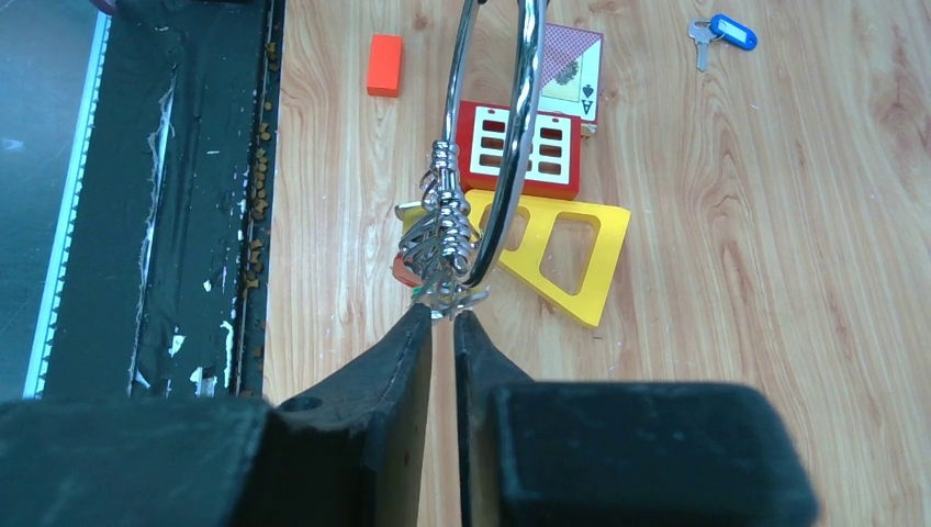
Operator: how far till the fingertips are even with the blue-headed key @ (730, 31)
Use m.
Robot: 0.352 m
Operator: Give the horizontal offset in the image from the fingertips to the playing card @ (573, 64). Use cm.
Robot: 9.8 cm to the right
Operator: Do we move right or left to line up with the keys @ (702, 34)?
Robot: right
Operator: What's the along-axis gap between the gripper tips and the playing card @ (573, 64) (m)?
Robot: 0.289 m
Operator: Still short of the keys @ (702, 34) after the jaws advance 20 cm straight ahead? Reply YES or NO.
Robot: YES
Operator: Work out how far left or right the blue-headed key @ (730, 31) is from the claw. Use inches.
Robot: 9.9 in to the right
